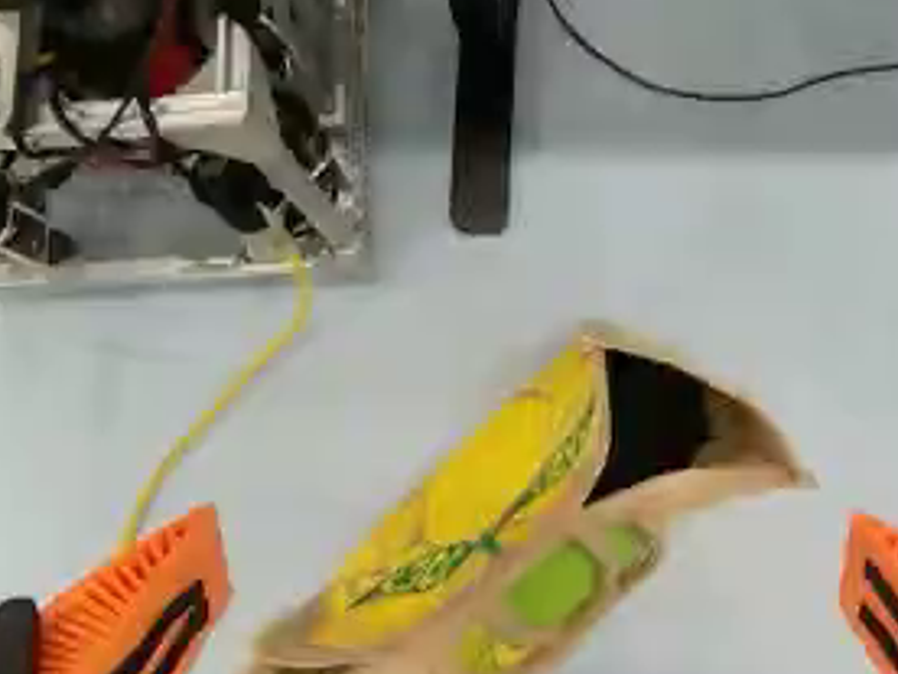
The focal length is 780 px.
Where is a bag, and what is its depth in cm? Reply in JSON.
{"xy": [505, 558], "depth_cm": 60.2}
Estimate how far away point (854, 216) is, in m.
0.918
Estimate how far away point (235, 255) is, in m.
0.850
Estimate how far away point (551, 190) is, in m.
0.941
